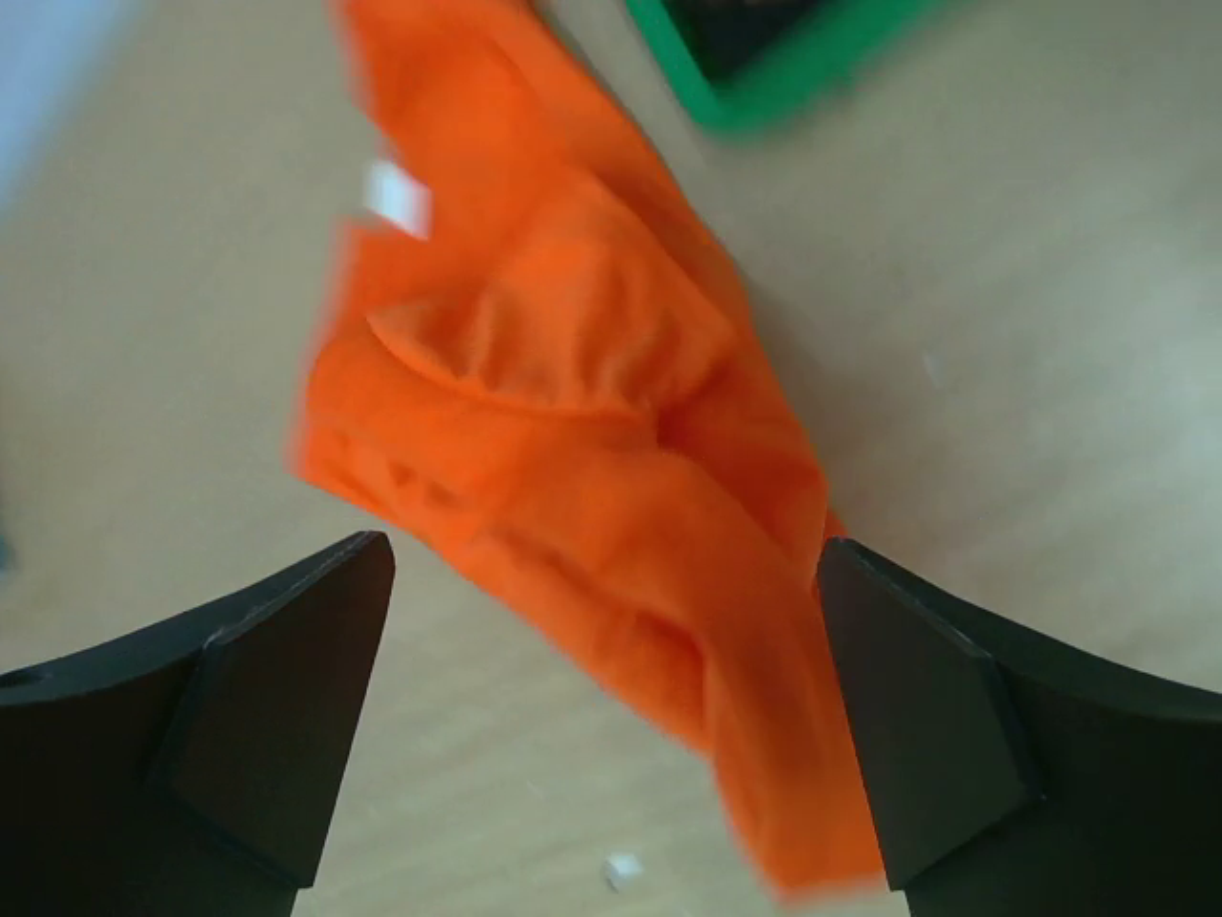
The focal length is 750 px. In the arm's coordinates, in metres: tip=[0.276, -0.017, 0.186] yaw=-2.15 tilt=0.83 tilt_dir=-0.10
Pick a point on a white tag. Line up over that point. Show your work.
White tag: at (396, 195)
Where the gripper would land: (777, 454)
Gap right in the image ≈ -0.192 m
Gap up in the image ≈ 0.107 m
Image right, in the arm's axes = (cos(yaw), sin(yaw)) = (cos(-2.15), sin(-2.15)) = (-0.547, -0.837)
Image up, in the arm's axes = (-sin(yaw), cos(yaw)) = (0.837, -0.547)
Move = gap right × image right + gap up × image up = -0.192 × (-0.547, -0.837) + 0.107 × (0.837, -0.547) = (0.195, 0.102) m
New position = tip + move = (0.276, -0.017) + (0.195, 0.102) = (0.471, 0.085) m
Length of the move = √(0.195² + 0.102²) = 0.220 m
Lined up already (within 0.02 m)? 0.220 ≥ 0.02, so no
